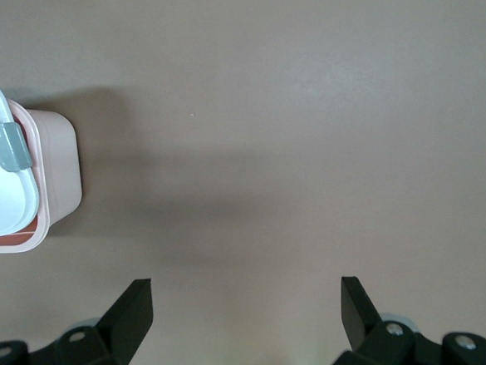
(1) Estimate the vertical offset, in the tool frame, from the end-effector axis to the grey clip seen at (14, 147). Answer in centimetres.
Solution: The gripper should go 5.4 centimetres up.
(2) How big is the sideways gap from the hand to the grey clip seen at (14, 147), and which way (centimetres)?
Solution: 33.4 centimetres left, more or less.
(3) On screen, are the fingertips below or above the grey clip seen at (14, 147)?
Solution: In the image, the fingertips are below the grey clip seen at (14, 147).
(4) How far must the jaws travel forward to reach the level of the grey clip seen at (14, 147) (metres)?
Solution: About 0.284 metres along the axis.
